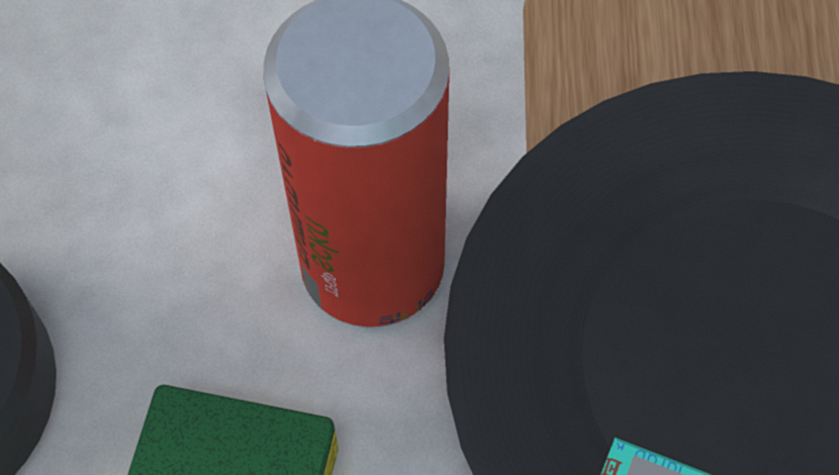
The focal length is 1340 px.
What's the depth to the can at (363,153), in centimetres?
37.3
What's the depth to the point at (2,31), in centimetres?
54.7
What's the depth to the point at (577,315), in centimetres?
48.1
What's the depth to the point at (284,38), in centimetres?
38.1
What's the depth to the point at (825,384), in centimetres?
47.0
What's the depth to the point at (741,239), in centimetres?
49.6
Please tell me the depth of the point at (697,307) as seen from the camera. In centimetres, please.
48.4
